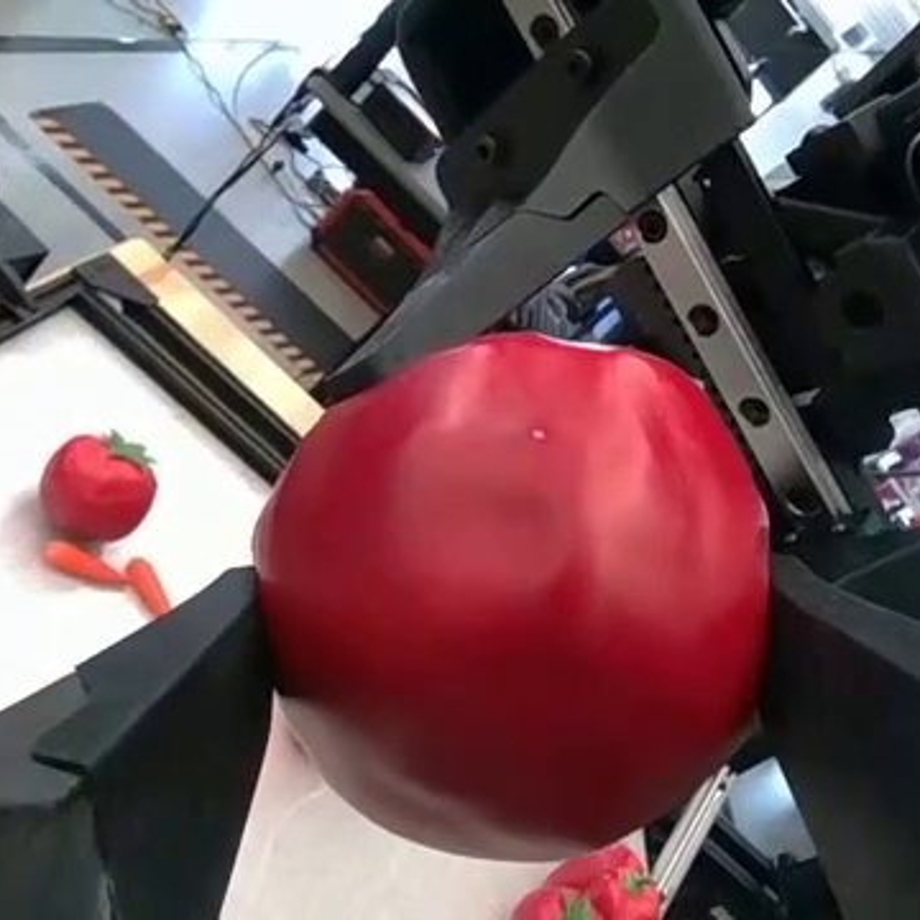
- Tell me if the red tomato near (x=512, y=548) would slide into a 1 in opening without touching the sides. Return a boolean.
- false
